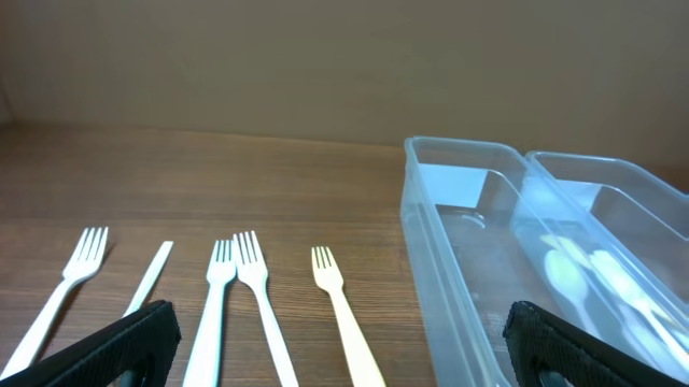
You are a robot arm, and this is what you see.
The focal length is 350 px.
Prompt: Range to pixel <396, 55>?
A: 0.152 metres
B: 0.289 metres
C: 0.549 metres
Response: C

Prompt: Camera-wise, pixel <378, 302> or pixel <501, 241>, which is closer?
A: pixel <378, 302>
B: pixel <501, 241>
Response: A

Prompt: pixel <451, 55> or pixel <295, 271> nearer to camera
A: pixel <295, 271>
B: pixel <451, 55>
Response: A

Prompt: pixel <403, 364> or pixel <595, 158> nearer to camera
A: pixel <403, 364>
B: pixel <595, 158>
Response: A

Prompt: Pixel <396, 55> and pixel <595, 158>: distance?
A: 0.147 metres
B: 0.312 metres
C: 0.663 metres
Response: B

